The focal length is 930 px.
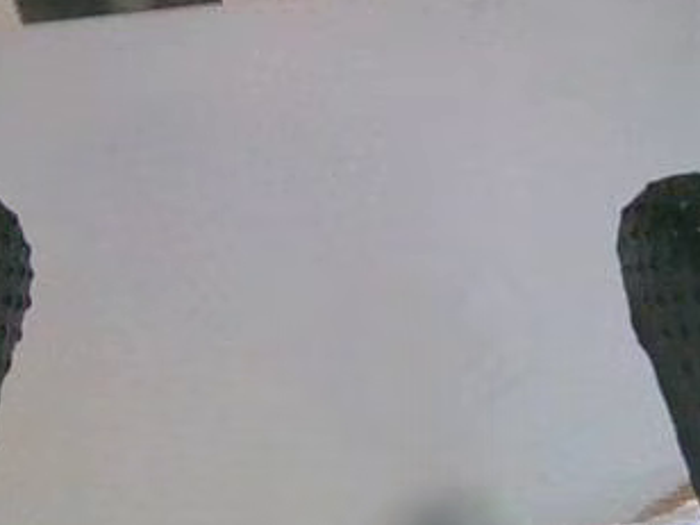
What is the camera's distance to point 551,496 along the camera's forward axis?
21.0 centimetres

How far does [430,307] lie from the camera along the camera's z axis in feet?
0.868

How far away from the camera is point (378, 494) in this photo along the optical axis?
21.6 cm

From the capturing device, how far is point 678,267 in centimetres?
9.4
